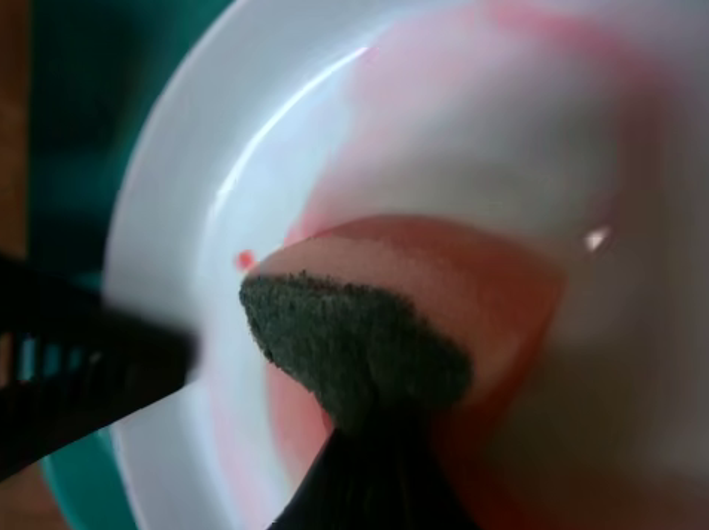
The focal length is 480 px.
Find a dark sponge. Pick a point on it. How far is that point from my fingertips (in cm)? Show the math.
Where the fingertips would meet: pixel (373, 442), depth ≈ 9.5 cm
Dark sponge: pixel (344, 334), depth ≈ 9.2 cm
Forward = object depth - fingertip depth = 9.2 - 9.5 = -0.3 cm
Right of the fingertips ≈ -0.6 cm
Down from the fingertips ≈ -2.2 cm
Distance = sqrt(forward^2 + right^2 + down^2) = sqrt((-0.3)^2 + (-0.6)^2 + (-2.2)^2) = 2.3 cm
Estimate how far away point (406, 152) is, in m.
0.098
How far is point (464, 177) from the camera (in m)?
0.094
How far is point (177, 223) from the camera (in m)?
0.121
